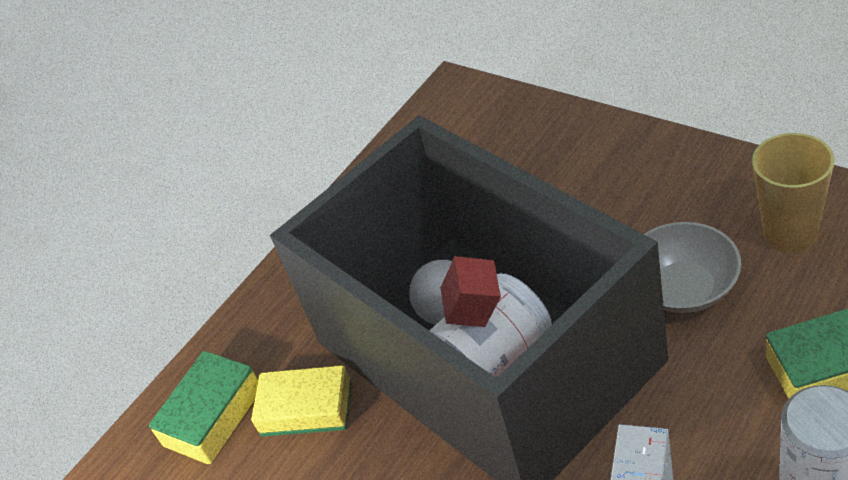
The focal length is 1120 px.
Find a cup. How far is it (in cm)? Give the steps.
Location: (792, 204)
Edges: (773, 247), (799, 133)
Span in pixels = √((799 - 773)² + (247 - 133)²) = 117 px
Real span ≈ 11.8 cm
Depth = focal length × real span / span in pixels = 1120 × 11.8 / 117 = 113.0 cm
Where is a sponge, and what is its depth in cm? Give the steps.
Location: (302, 401)
Edges: (254, 405), (349, 397)
Span in pixels = √((349 - 254)² + (405 - 397)²) = 95 px
Real span ≈ 9.5 cm
Depth = focal length × real span / span in pixels = 1120 × 9.5 / 95 = 112.0 cm
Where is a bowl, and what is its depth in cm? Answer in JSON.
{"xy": [695, 265], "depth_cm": 113.4}
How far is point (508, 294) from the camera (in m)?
1.053
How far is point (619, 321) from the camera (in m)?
0.962
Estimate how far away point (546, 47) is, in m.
2.525
